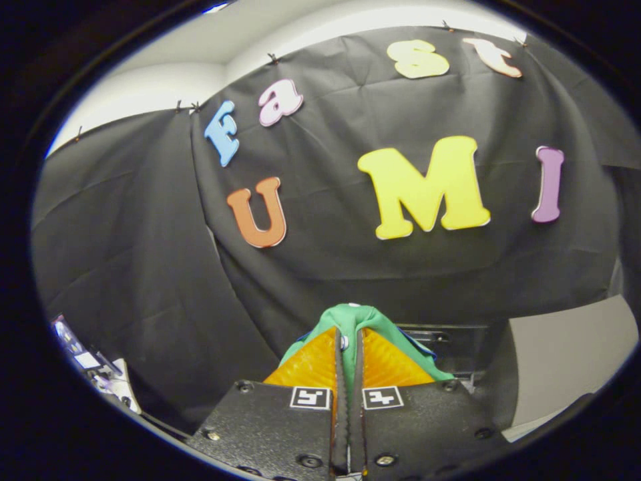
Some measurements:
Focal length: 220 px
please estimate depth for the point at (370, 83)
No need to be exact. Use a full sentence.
The point at (370, 83) appears at a camera distance of 49 cm.
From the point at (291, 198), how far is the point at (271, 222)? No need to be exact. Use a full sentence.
Measured in 3D, the distance from the point at (291, 198) to the point at (271, 222) is 15 cm.
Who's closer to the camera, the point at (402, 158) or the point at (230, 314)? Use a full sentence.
When the point at (402, 158) and the point at (230, 314) are compared by distance to the camera, the closer is the point at (402, 158).
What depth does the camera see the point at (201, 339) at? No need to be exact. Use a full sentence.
From the look of it, the point at (201, 339) is 82 cm from the camera.
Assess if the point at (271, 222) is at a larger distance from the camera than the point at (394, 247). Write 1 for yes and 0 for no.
1
